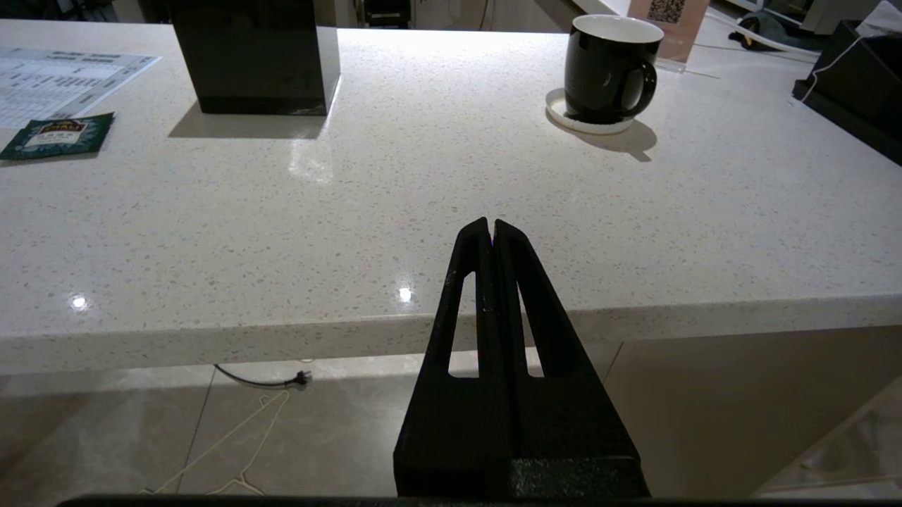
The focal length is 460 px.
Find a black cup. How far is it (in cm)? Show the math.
Pixel: (612, 48)
Edges: (566, 63), (656, 77)
Apparent size = sqrt((656 - 566)^2 + (77 - 63)^2) = 91 px
Physical size: about 9.1 cm
Distance = focal length * physical size / apparent size = 460 * 9.1 / 91 = 46.0 cm
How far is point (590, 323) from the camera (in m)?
0.313
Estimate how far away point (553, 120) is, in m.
0.506
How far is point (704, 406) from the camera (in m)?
0.716
